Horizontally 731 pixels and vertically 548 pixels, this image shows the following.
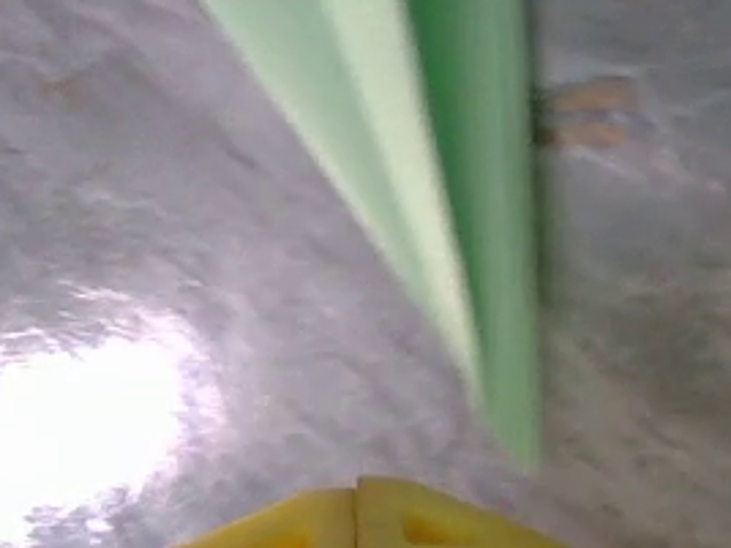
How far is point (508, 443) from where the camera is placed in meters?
0.10

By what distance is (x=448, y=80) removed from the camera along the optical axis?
9.2 cm

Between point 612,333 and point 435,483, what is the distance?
0.107ft

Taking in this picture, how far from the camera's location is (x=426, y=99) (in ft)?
0.31

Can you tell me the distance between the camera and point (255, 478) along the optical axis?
5.58 inches

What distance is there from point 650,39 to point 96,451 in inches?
5.01

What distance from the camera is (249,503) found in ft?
0.48

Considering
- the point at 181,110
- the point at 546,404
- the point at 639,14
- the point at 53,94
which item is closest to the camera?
the point at 639,14

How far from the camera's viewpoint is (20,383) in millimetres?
191

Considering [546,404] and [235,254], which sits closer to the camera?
[546,404]

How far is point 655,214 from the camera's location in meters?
0.08

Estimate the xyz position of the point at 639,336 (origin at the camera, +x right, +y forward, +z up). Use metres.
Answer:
(0.022, 0.088, -0.005)

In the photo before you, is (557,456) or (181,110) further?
(181,110)

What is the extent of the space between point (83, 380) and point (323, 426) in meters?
0.06

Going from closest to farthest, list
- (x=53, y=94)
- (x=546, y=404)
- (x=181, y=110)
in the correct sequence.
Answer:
1. (x=546, y=404)
2. (x=181, y=110)
3. (x=53, y=94)

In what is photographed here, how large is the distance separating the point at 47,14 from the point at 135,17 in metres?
0.02

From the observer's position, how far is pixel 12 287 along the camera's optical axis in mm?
181

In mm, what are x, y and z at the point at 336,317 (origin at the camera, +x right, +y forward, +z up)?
(-3, 117, -4)

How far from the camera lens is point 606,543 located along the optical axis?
0.10m

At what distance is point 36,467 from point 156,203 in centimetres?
8.4

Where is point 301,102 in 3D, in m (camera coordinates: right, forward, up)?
(-0.007, 0.108, 0.018)

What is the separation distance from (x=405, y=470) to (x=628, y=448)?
3.1 cm
